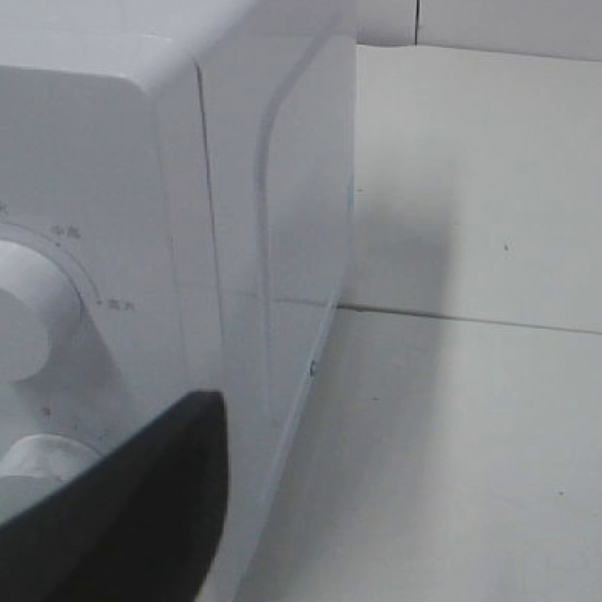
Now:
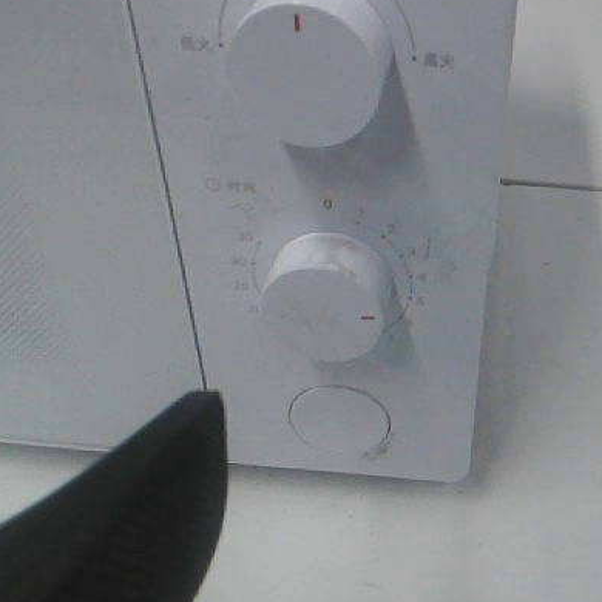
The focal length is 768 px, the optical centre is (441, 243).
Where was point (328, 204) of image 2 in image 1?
[46, 412]
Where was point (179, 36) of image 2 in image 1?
out of view
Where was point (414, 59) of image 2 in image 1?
[99, 303]
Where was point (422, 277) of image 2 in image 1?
hidden
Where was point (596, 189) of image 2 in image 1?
[442, 316]
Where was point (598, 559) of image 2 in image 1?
out of view
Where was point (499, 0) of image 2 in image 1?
[164, 263]
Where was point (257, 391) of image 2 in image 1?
hidden
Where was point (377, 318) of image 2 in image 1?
hidden
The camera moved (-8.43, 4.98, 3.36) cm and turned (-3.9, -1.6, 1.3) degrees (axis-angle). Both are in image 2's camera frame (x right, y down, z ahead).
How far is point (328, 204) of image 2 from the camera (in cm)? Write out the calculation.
Same point in image 1: (46, 412)
Lens distortion: small
Corrected for the turn = (46, 412) rotated by (3.9, 1.6, -1.3) degrees = (81, 364)
Shift in x = 81 - 328 = -247 px
Pixels from centre = 81 - 441 = -360 px
Depth = (focal length * move right - pixels from centre * move ahead) / shift = (768 * (-8.43) - (-360) * 3.36) / (-247) = (-6474.24 - (-1209.6)) / (-247) = -5264.64 / (-247) = 21.3 cm
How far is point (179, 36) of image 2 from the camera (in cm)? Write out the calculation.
Same point in image 1: out of view, so can't triangulate
Depth by eye: about 19.3 cm
